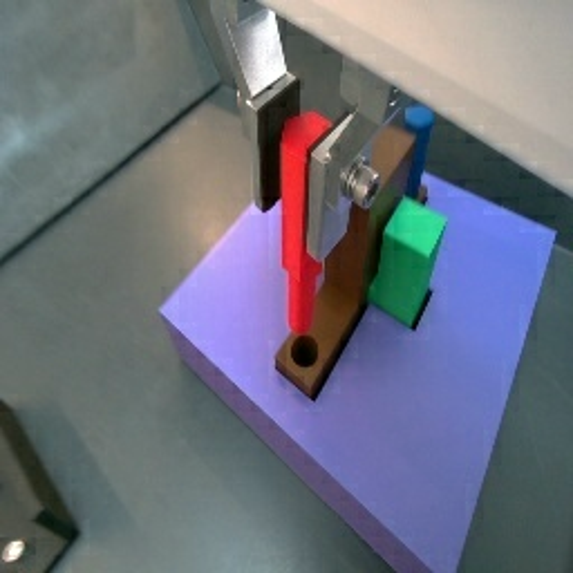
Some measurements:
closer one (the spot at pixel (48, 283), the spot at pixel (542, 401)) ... The spot at pixel (542, 401)
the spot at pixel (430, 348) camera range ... 24.1 centimeters
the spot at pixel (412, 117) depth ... 26.1 centimeters
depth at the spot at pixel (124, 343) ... 32.8 centimeters
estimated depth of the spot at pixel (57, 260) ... 39.0 centimeters
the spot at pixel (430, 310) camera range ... 25.6 centimeters
